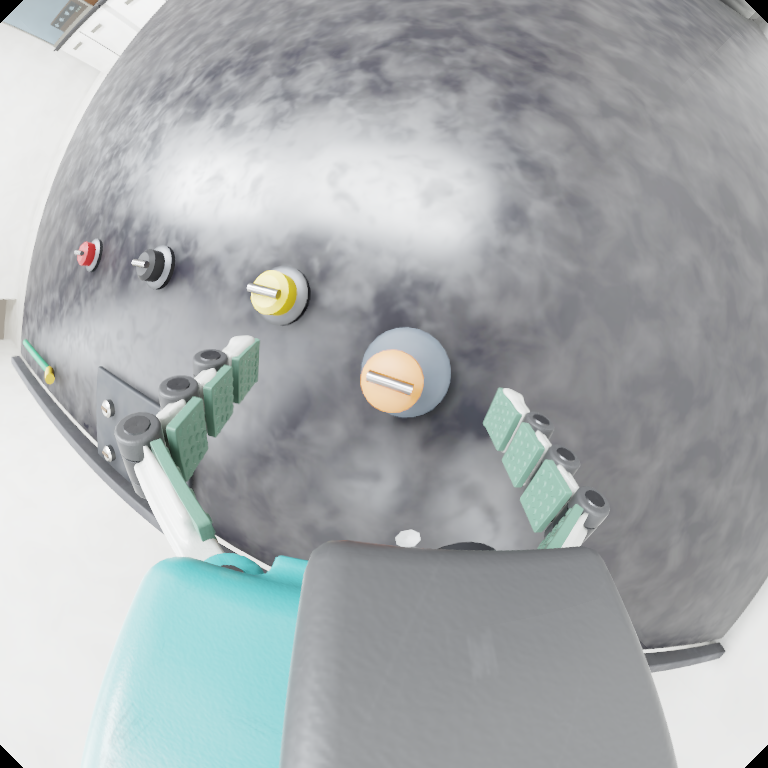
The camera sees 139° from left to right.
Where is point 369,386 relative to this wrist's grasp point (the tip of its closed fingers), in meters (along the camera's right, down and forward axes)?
(-0.006, 0.002, 0.029)

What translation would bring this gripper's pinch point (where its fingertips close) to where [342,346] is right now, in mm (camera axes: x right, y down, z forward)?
(-31, -30, 102)

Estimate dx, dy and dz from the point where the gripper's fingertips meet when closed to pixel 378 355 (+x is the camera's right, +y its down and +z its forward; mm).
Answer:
(-1, -16, 29)

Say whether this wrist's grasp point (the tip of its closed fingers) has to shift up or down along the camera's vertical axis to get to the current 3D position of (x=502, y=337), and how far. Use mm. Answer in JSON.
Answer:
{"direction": "up", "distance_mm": 35}

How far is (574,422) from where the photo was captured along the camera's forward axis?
0.726 ft

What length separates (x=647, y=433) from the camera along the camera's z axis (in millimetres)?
207

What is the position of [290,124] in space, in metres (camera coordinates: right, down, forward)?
(-0.094, -0.262, 0.235)

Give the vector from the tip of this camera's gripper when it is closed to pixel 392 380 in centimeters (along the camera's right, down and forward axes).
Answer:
(0.7, -0.2, 2.2)

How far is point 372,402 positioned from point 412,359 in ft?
0.11

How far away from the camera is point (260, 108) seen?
23.9 cm

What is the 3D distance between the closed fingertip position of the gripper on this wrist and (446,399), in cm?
10.4

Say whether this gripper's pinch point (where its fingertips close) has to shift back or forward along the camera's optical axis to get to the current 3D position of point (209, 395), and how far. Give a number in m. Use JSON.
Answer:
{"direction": "back", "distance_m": 0.053}

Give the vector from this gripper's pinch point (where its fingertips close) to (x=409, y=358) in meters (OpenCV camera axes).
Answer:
(0.017, -0.014, 0.026)

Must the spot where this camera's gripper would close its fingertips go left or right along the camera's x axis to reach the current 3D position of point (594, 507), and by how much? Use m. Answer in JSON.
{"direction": "right", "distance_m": 0.071}

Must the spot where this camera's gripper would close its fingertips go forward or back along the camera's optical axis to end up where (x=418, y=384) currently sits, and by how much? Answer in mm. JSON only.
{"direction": "forward", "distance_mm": 25}

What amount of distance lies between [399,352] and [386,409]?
0.109ft

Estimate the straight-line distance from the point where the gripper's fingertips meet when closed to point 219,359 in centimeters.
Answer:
7.3

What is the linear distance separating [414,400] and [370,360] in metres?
0.03

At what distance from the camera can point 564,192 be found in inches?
7.82

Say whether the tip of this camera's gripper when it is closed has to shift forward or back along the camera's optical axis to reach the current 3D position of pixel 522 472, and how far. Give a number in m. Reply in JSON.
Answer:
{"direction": "back", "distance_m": 0.033}
